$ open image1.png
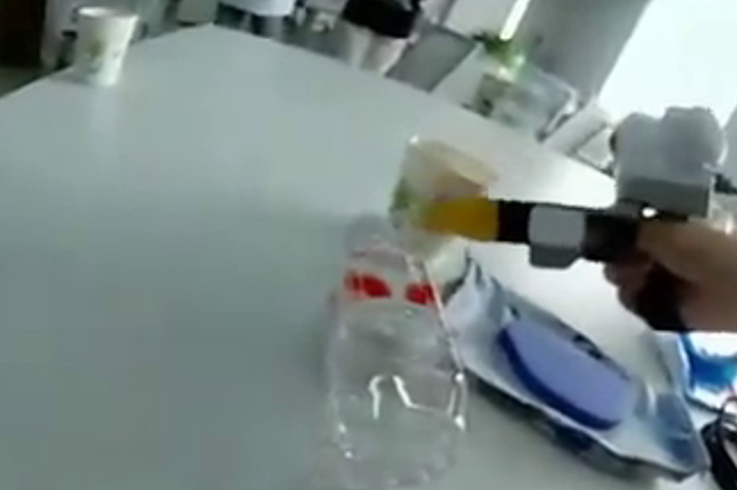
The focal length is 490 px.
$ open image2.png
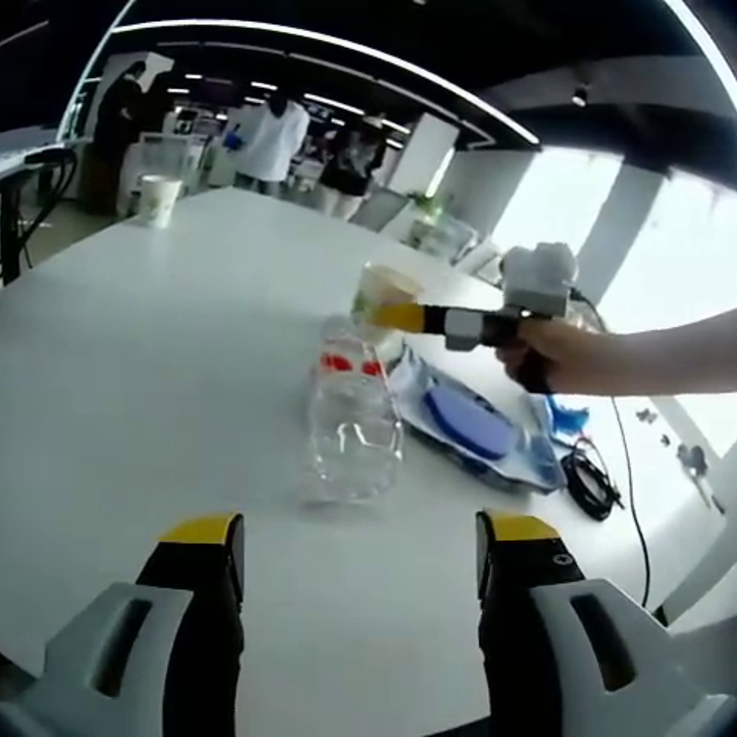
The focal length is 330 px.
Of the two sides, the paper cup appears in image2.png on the left.
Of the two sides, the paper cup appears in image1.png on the left.
